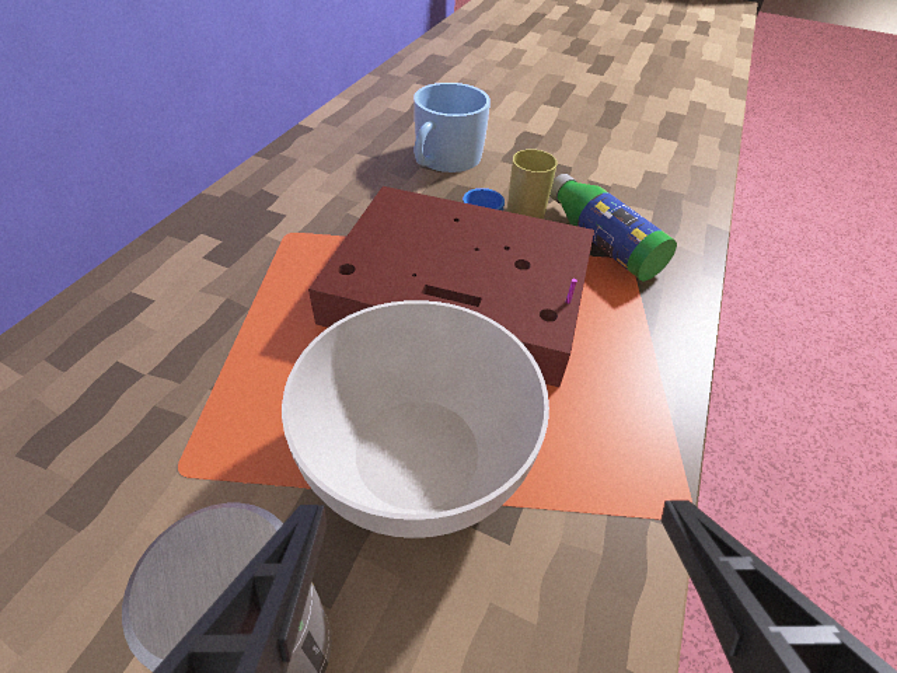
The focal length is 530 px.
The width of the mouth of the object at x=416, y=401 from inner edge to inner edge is 15.7 centimeters.
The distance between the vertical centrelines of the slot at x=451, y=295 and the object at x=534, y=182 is 20.2 centimeters.
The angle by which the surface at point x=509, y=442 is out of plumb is 38 degrees.
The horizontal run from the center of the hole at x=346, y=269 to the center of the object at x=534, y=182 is 23.4 centimeters.
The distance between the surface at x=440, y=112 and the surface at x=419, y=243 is 27.6 centimeters.
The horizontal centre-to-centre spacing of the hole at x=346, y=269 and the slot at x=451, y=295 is 9.4 centimeters.
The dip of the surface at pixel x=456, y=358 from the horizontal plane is 62 degrees.
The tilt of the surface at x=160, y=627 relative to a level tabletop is 0 degrees.
